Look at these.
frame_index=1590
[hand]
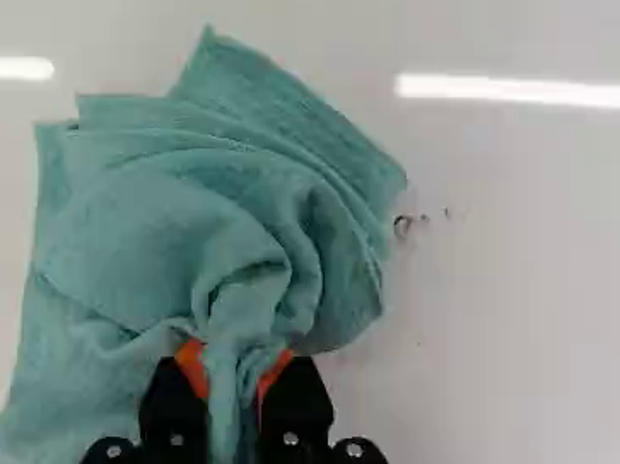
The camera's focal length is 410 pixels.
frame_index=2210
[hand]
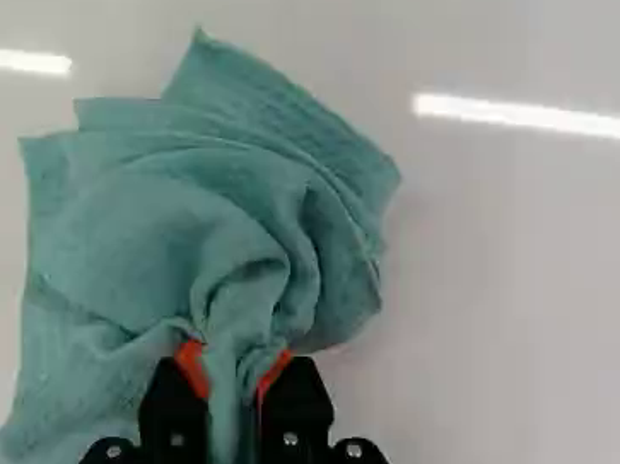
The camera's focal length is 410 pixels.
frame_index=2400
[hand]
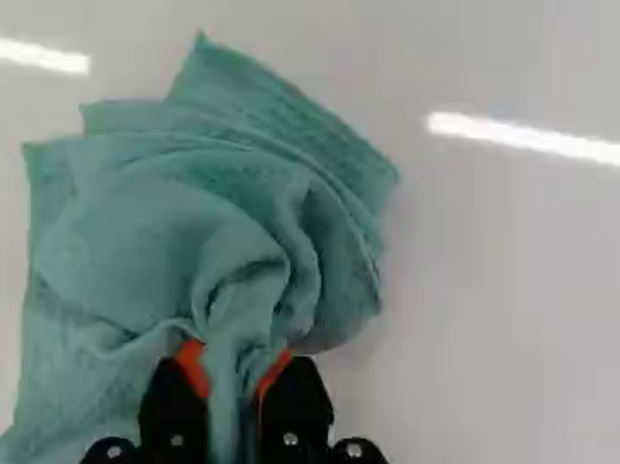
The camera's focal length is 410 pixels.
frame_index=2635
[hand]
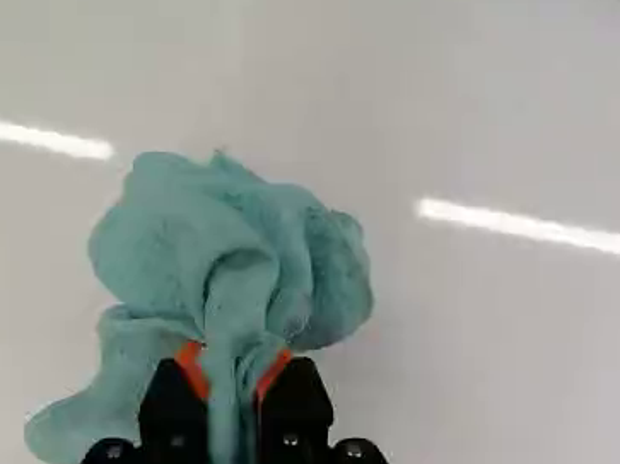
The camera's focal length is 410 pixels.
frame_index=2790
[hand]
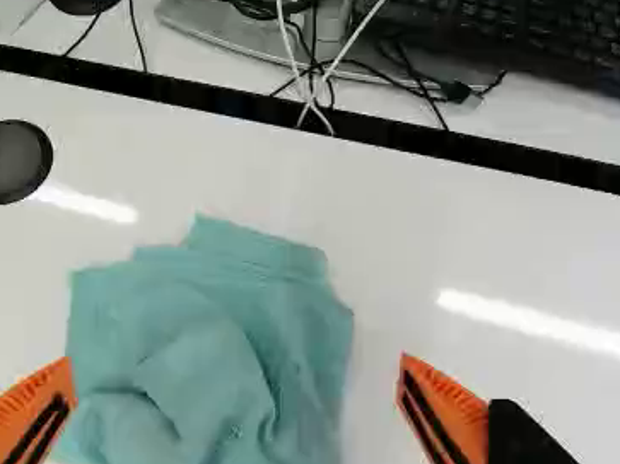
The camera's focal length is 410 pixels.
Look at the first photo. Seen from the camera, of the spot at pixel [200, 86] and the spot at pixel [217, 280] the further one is the spot at pixel [200, 86].
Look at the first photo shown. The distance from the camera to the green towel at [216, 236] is 14 centimetres.
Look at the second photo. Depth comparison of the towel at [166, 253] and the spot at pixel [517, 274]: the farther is the spot at pixel [517, 274].
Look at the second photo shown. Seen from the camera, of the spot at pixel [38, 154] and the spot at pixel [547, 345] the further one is the spot at pixel [547, 345].
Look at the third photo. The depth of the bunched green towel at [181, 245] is 14 centimetres.
